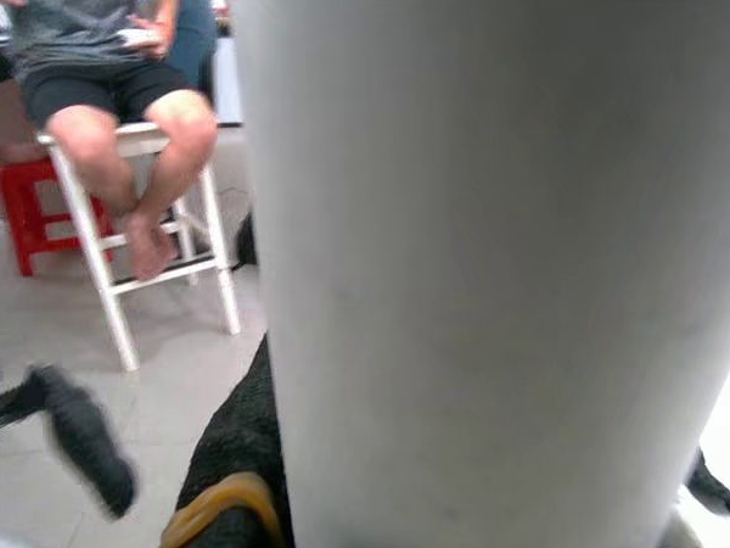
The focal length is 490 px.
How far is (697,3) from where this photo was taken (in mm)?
34

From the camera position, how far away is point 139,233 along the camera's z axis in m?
1.188

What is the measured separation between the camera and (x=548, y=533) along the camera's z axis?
55 mm

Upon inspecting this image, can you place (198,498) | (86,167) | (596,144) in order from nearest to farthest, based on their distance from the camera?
(596,144), (198,498), (86,167)

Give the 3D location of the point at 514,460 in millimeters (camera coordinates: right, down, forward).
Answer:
(15, 19, 51)

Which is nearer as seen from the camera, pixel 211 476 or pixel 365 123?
pixel 365 123

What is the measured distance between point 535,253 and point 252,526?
4.7cm

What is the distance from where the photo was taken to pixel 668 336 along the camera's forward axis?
46mm

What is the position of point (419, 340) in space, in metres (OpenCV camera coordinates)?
(0.005, 0.006, 0.047)

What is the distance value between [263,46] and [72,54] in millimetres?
1289

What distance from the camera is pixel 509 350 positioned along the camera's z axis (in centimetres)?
4.6

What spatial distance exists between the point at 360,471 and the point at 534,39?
0.153 ft

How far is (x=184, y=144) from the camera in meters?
1.115

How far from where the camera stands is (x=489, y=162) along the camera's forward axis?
0.040 m

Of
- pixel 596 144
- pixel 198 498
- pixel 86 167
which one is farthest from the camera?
pixel 86 167

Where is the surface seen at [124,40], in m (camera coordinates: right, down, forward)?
(-0.540, -0.525, 1.106)

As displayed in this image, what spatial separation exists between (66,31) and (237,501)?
132.2cm

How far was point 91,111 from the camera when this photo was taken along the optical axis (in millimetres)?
1011

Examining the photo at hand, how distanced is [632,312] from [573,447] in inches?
0.62

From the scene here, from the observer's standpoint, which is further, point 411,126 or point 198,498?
point 198,498

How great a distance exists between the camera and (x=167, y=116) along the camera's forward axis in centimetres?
109.8

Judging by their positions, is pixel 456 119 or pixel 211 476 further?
pixel 211 476
